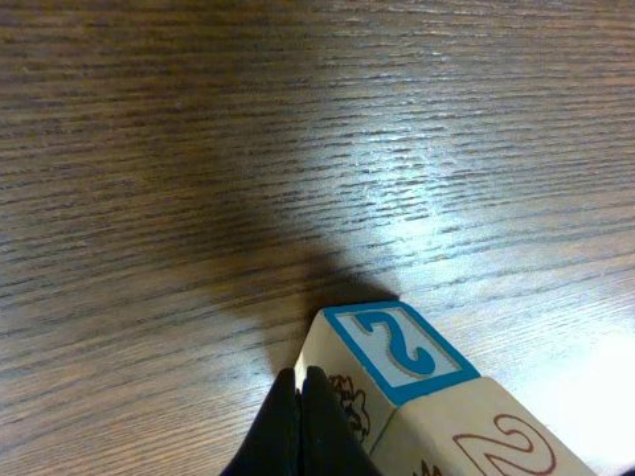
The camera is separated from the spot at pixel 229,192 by 78 millimetres.
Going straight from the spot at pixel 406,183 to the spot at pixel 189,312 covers 54 millimetres.
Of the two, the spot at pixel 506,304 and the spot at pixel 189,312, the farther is the spot at pixel 506,304.
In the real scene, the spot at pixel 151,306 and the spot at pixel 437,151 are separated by 68 millimetres, point to point.
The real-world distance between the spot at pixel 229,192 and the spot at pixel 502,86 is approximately 63 millimetres.
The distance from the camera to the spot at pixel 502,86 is 93 millimetres.
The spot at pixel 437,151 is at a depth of 95 millimetres.
